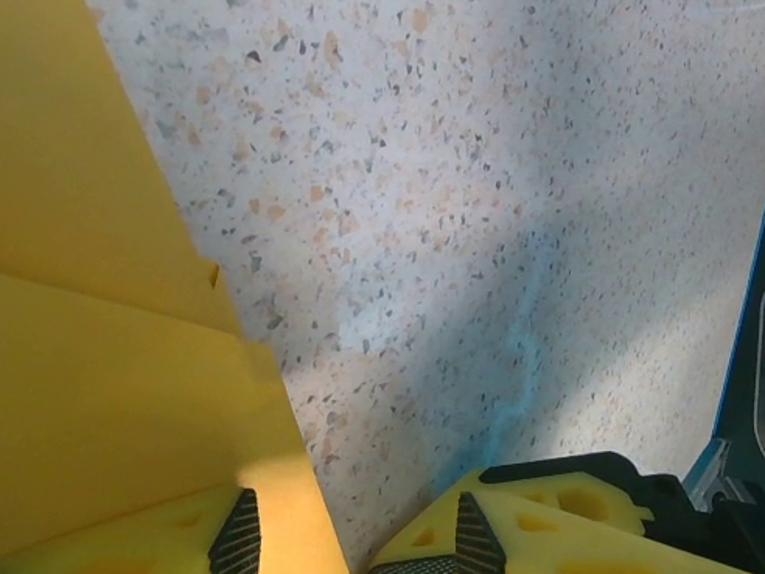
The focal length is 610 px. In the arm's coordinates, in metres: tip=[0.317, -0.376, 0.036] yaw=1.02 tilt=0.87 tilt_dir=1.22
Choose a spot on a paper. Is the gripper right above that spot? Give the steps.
Paper: at (10, 313)
Where the gripper would land: (285, 475)
Error right in the picture ~ -0.037 m
Error up in the picture ~ 0.039 m
Picture right, in the arm's axes = (cos(yaw), sin(yaw)) = (cos(1.02), sin(1.02)) = (0.523, 0.852)
Picture up, in the arm's axes = (-sin(yaw), cos(yaw)) = (-0.852, 0.523)
Move = error right * picture right + error up * picture up = -0.037 * (0.523, 0.852) + 0.039 * (-0.852, 0.523) = (-0.053, -0.011) m
Goal = tip + move = (0.317, -0.376) + (-0.053, -0.011) = (0.264, -0.387) m
Distance to move = sqrt((-0.053)**2 + (-0.011)**2) = 0.054 m
Lined up (within 0.02 m)? 0.054 >= 0.02, so no
